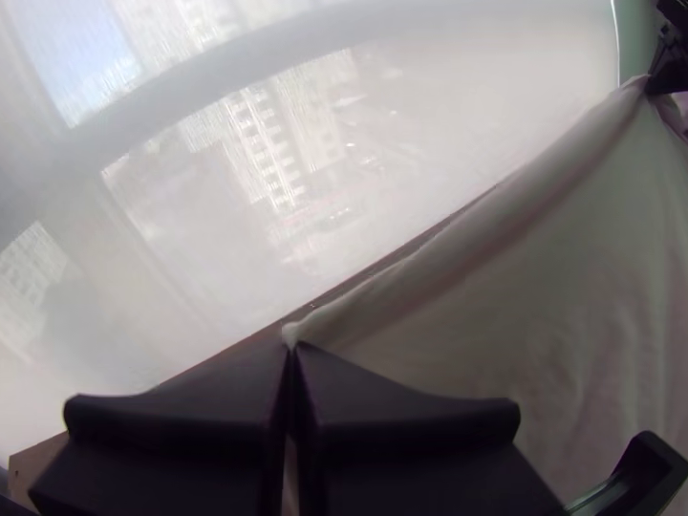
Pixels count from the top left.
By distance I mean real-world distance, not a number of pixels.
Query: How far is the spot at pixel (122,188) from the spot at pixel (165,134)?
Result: ~6.4 cm
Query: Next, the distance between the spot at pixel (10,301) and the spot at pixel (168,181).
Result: ~23.5 cm
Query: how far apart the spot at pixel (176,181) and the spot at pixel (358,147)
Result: ~18.0 cm
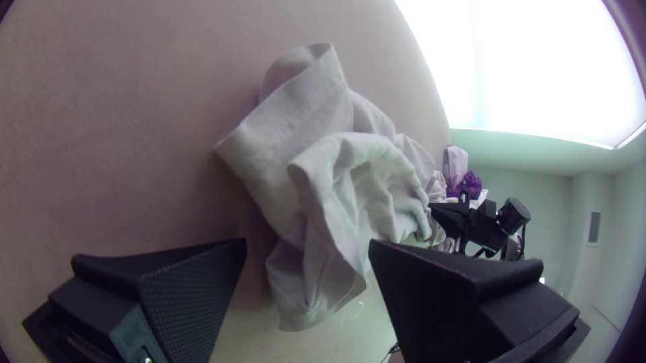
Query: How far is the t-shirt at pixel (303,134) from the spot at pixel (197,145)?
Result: ~4.9 cm
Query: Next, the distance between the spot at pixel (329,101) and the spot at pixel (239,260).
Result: ~8.7 cm
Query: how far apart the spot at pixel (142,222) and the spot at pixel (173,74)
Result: ~6.4 cm
